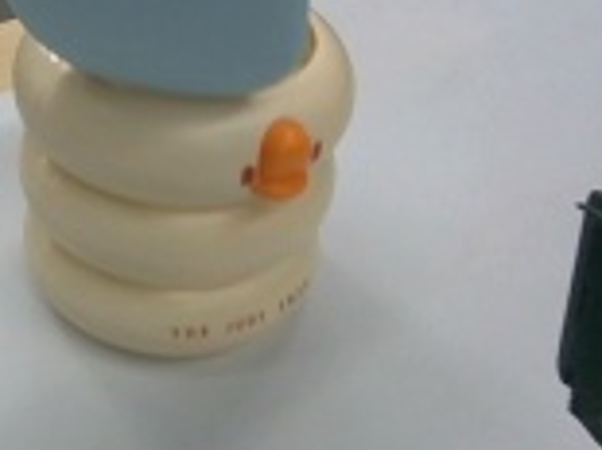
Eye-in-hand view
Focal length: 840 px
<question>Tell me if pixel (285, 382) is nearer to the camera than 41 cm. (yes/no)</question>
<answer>Yes</answer>
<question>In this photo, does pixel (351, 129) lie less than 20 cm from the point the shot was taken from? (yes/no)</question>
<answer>No</answer>
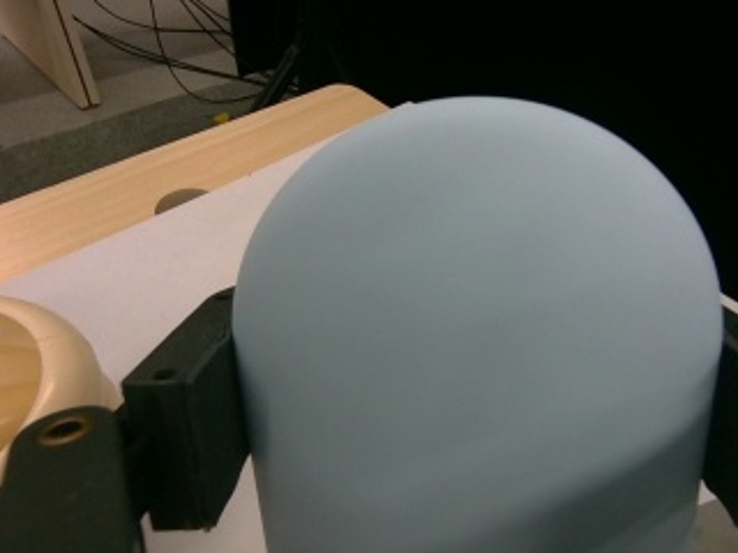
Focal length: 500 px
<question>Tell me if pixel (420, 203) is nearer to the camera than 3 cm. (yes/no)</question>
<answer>No</answer>
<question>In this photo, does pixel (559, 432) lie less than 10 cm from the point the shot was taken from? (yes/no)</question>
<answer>Yes</answer>
